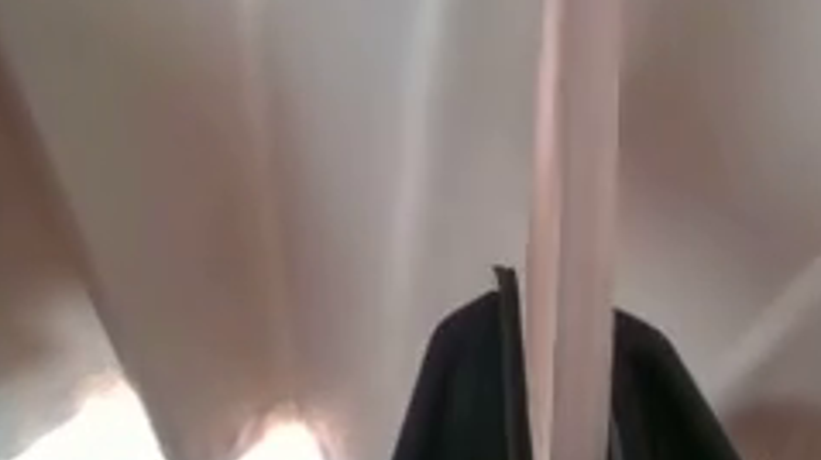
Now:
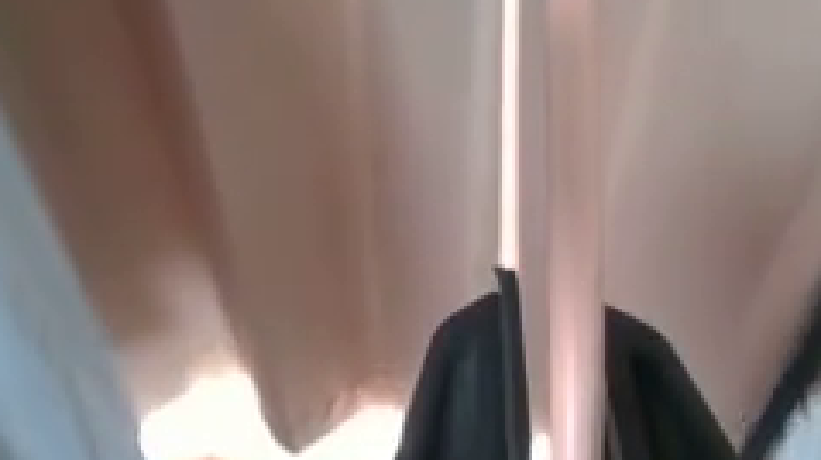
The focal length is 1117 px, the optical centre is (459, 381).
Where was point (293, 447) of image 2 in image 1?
out of view
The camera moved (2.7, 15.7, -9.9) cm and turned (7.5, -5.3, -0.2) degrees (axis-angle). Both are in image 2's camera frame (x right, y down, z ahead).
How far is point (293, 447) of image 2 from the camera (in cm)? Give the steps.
In image 1: out of view, so can't triangulate
Estimated depth ≈ 108.7 cm
